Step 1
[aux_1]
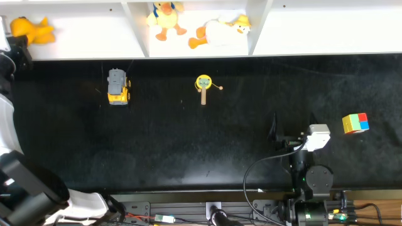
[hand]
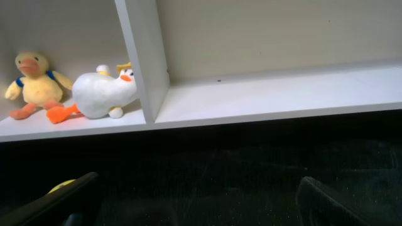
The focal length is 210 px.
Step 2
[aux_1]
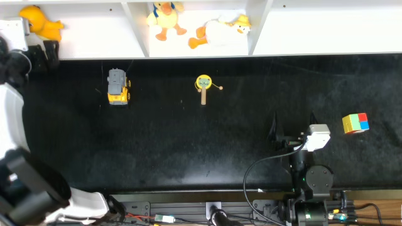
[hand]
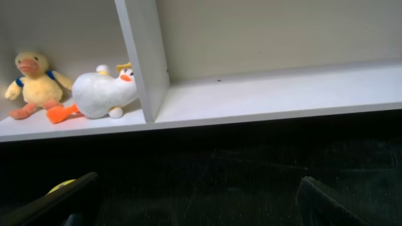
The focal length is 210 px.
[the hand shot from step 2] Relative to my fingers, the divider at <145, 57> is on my left.
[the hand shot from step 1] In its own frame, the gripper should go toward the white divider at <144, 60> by 8.3 centimetres left and 0.4 centimetres up.
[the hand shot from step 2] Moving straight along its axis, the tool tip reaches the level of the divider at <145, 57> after 22.6 centimetres.
